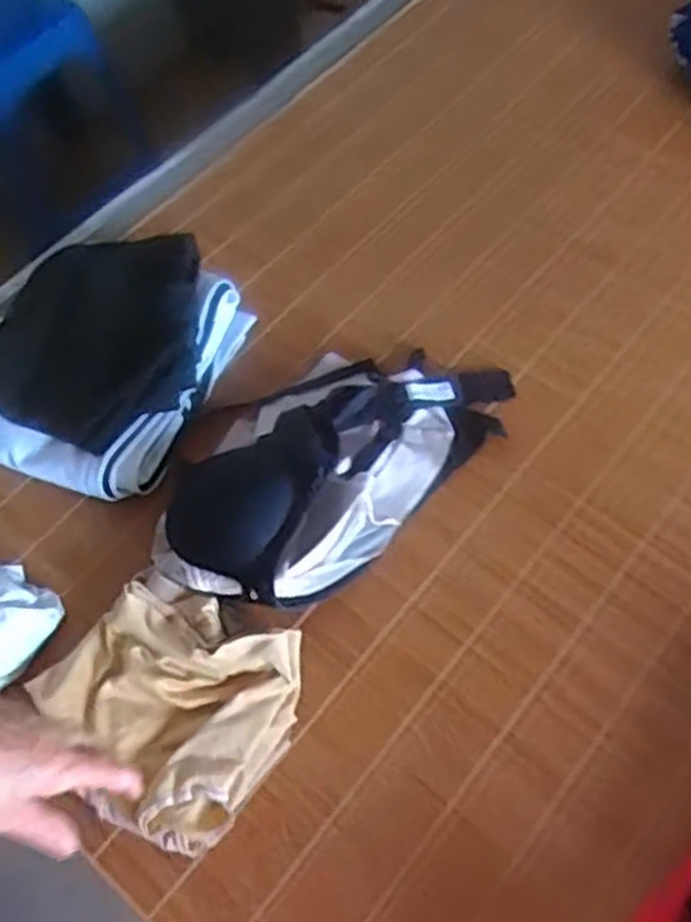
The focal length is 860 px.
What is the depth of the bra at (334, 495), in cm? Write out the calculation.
Endpoints: (184, 586), (423, 352)
Real span ≈ 29.9 cm
Apparent span = √((423 − 184)² + (586 − 352)²) = 334 px
Distance from the camera = focal length × real span ÷ apparent span = 860 × 29.9 ÷ 334 = 77.0 cm
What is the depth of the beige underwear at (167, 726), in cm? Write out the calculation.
Endpoints: (299, 630), (146, 840)
Real span ≈ 20.4 cm
Apparent span = √((299 − 146)² + (840 − 630)²) = 260 px
Distance from the camera = focal length × real span ÷ apparent span = 860 × 20.4 ÷ 260 = 67.5 cm
